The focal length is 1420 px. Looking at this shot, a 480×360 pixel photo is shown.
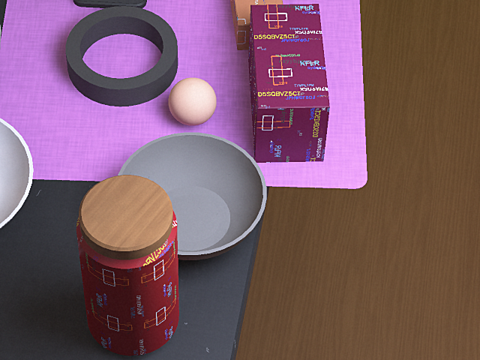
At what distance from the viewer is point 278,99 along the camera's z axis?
1187 mm

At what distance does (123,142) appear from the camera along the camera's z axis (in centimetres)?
125.2

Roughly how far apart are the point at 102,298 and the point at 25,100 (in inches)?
11.28

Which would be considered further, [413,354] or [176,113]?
[413,354]

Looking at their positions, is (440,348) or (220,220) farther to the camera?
(440,348)

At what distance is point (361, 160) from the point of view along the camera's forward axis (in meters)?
1.246

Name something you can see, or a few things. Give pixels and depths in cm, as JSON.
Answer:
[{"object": "box", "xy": [288, 83], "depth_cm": 119.7}]

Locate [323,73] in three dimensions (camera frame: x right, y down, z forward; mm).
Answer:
(71, -91, 1205)

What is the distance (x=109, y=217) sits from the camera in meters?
1.019

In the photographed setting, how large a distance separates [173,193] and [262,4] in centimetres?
21.2

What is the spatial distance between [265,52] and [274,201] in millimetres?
810

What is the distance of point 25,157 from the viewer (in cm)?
119.9

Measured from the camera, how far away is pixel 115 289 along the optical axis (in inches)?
40.98

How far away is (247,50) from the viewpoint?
4.333 feet

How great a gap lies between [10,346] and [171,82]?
11.88 inches

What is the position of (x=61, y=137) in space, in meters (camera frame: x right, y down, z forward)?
(-0.158, -0.038, 1.254)

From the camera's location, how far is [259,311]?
1.905m

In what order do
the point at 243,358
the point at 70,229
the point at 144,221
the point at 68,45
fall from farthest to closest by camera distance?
the point at 243,358
the point at 68,45
the point at 70,229
the point at 144,221
